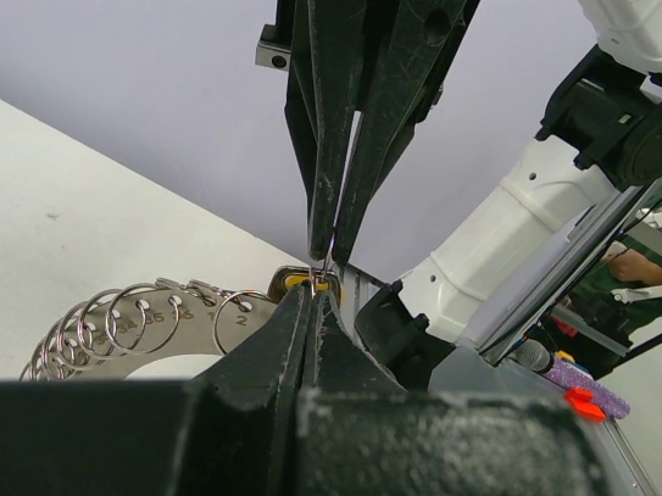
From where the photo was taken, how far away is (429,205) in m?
0.724

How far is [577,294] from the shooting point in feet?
4.541

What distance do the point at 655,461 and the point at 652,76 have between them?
7.435 feet

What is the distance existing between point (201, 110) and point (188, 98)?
0.025 metres

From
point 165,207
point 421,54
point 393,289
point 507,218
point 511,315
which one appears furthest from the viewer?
point 511,315

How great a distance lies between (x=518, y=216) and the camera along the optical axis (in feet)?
1.298

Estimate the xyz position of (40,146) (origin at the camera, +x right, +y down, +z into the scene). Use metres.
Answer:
(-0.373, -0.130, 0.609)

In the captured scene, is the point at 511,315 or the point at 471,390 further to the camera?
the point at 511,315

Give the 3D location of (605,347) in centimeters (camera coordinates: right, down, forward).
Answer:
(78.5, 28.6, 136.6)

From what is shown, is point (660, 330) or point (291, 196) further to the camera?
point (660, 330)

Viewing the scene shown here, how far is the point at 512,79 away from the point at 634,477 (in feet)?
2.046

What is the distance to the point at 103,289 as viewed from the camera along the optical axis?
472 millimetres

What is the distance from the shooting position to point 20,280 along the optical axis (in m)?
0.428

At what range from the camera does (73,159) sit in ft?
2.051

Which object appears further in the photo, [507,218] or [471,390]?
[471,390]

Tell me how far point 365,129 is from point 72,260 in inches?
16.99

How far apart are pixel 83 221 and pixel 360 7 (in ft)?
1.615

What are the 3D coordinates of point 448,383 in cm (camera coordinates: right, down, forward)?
(16.3, 18.9, 67.0)

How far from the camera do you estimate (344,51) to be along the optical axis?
5.68 inches

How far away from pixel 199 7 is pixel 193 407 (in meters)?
0.701

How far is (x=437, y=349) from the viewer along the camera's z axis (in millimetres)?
445

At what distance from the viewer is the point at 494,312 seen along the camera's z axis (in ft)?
2.586

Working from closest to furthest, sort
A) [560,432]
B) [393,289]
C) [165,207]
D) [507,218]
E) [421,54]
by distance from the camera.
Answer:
[560,432]
[421,54]
[507,218]
[393,289]
[165,207]
